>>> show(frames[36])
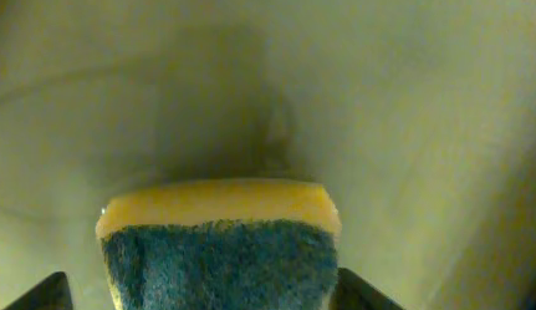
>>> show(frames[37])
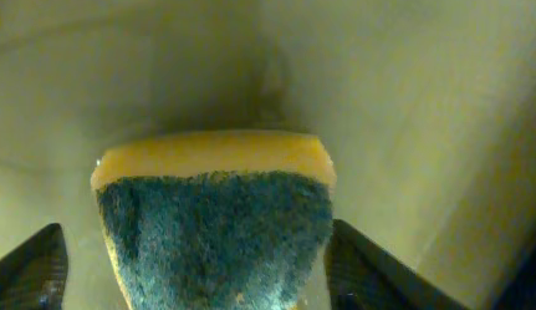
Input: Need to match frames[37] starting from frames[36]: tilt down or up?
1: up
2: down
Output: 2
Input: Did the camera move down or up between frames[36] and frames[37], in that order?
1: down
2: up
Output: 1
